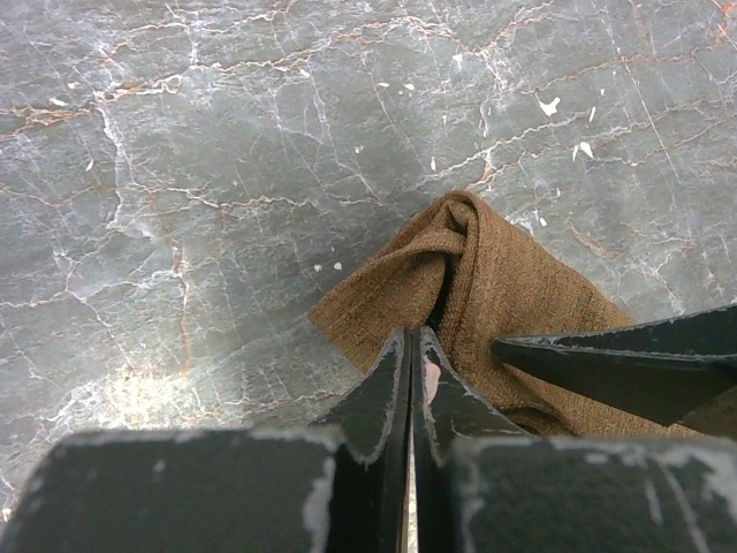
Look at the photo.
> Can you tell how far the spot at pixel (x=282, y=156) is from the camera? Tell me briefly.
Somewhere near 18.2 centimeters.
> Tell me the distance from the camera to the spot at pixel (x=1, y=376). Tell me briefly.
Looks like 15.7 centimeters.
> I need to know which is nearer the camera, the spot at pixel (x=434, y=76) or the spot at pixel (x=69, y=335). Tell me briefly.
The spot at pixel (x=69, y=335) is closest.
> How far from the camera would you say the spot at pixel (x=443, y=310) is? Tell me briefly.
Roughly 15.9 centimeters from the viewpoint.
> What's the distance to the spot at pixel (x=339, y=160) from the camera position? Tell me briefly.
Around 18.7 centimeters.
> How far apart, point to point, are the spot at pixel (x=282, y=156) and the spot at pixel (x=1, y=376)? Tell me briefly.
Looks like 10.9 centimeters.
